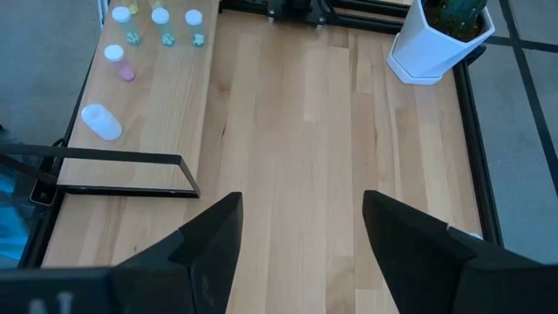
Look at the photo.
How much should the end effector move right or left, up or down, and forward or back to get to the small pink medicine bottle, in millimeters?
Left 255 millimetres / up 46 millimetres / forward 344 millimetres.
